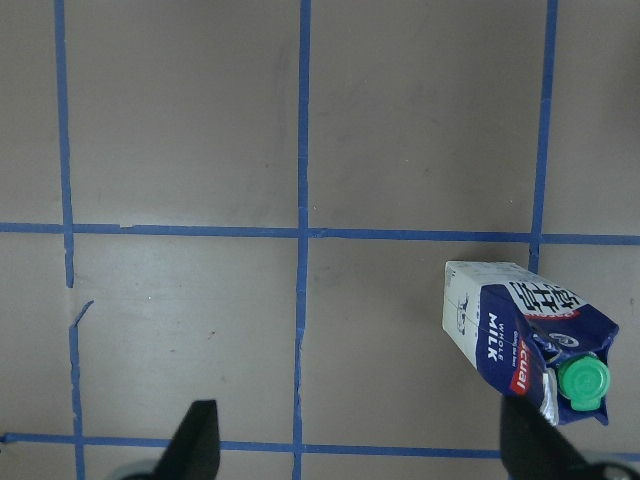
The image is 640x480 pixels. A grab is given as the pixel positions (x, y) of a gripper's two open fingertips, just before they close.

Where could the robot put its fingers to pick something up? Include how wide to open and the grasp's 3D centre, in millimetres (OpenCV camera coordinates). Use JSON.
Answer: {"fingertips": [[495, 398], [626, 391]], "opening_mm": 89, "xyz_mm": [163, 106, 316]}

